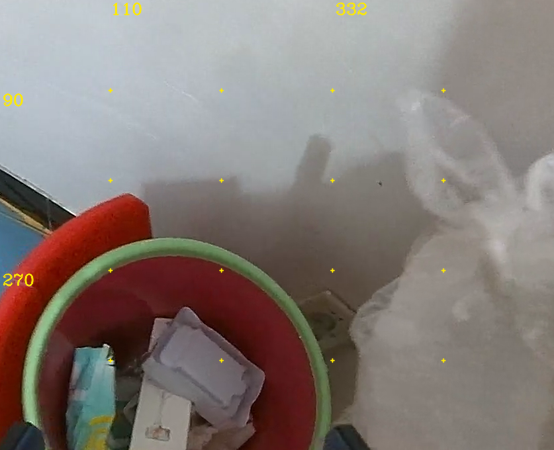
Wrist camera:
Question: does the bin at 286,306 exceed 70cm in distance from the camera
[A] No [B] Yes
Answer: [A] No

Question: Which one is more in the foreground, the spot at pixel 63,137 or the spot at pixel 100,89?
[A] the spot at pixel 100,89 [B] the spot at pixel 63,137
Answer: [A] the spot at pixel 100,89

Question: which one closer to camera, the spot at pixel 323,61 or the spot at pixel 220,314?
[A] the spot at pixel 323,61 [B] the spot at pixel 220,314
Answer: [A] the spot at pixel 323,61

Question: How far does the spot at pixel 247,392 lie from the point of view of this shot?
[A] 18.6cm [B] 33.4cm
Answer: [B] 33.4cm

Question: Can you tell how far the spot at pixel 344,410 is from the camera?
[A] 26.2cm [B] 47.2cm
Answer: [B] 47.2cm

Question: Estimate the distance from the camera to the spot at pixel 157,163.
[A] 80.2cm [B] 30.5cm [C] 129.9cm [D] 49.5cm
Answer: [D] 49.5cm

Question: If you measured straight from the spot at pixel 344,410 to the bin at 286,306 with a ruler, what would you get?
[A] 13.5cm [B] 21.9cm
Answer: [B] 21.9cm

